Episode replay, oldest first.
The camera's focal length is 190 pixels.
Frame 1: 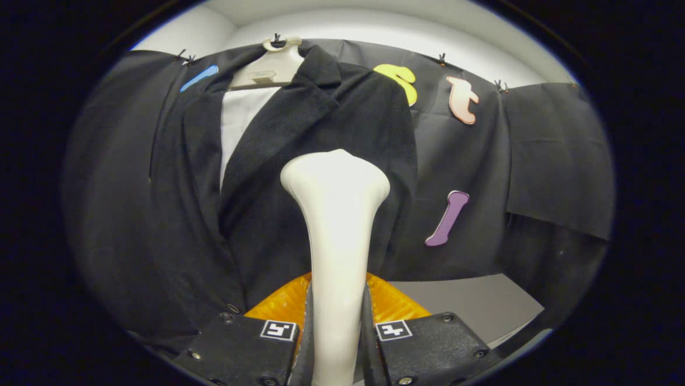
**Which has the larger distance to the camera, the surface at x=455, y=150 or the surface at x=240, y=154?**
It's the surface at x=455, y=150.

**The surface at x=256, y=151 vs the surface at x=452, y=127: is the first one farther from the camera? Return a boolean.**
false

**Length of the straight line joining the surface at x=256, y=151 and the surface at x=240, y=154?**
Close to 1.7 cm.

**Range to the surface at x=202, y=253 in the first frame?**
About 16.9 cm.

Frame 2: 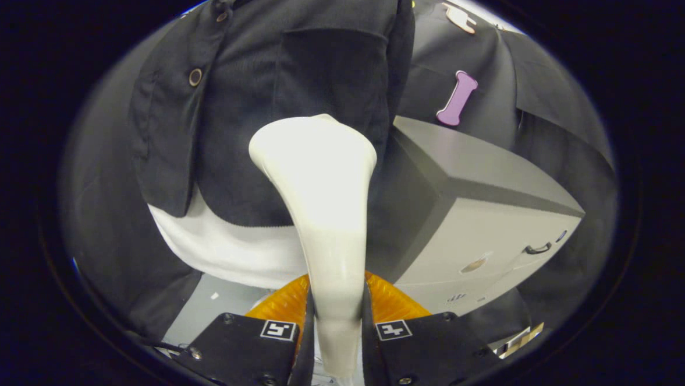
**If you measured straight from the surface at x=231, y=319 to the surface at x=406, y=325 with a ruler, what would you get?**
I get 7.3 cm.

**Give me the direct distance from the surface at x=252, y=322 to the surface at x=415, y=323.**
My estimate is 6.7 cm.

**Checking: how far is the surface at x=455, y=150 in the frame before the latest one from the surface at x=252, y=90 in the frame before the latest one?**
The distance is about 59.4 cm.

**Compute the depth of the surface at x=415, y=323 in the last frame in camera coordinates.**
Estimated at 5.3 cm.

